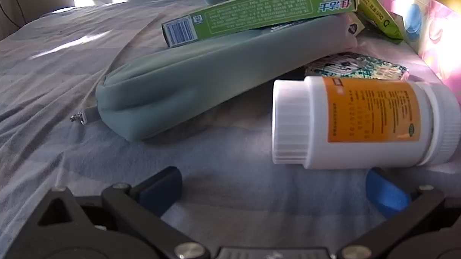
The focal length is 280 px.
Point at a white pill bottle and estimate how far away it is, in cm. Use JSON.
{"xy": [362, 121], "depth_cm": 13.2}
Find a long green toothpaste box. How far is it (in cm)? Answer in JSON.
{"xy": [260, 13], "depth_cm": 24.3}
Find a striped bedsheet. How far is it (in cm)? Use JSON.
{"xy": [34, 87], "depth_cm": 22.4}
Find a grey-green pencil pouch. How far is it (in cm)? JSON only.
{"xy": [211, 72], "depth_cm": 16.9}
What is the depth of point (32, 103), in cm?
20.3
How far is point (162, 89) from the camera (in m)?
0.157
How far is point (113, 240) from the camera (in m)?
0.057
